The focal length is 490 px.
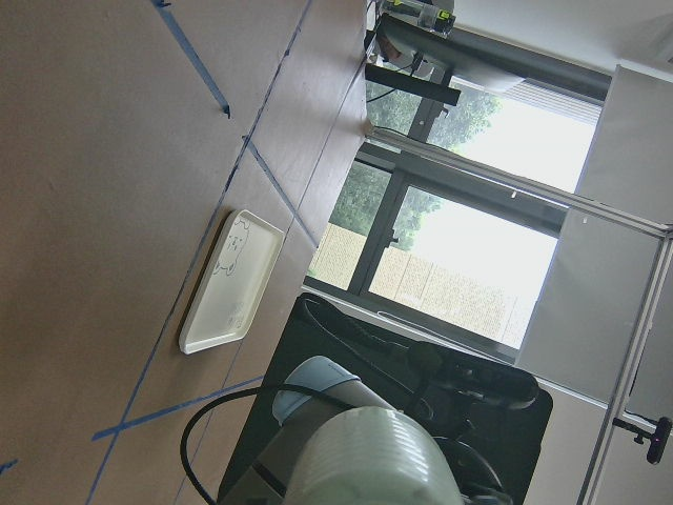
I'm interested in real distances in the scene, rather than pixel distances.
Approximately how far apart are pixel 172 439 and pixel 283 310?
0.516 meters

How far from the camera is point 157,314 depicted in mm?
588

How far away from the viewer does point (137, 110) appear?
41.2cm

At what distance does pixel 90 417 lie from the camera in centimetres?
52.4

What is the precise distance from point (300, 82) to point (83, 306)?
1.606 feet

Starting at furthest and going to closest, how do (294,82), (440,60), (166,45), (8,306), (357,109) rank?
(357,109)
(440,60)
(294,82)
(166,45)
(8,306)

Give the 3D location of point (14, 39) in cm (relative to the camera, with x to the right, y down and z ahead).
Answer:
(-18.7, -12.5, 28.1)

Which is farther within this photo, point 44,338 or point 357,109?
point 357,109

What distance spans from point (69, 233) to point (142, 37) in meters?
0.165

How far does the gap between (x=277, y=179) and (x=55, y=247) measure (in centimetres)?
49.0

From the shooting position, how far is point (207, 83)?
1.651 ft

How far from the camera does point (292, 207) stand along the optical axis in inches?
39.65

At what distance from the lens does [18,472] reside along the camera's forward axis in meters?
0.434

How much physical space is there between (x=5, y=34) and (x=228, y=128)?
1.050 feet

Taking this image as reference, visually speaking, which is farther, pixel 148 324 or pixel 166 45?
pixel 148 324

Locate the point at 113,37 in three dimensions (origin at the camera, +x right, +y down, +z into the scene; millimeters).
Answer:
(-163, -158, 355)

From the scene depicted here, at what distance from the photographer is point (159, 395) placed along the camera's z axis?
0.683 metres

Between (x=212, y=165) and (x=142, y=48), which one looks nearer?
(x=142, y=48)

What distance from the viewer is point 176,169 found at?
0.506 meters

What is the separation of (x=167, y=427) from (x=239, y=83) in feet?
1.746

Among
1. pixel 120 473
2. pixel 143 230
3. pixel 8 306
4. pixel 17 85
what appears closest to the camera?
pixel 17 85

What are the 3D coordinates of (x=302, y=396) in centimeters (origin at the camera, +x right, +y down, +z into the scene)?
(-3.1, 12.4, 43.1)

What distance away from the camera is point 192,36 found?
44.9cm
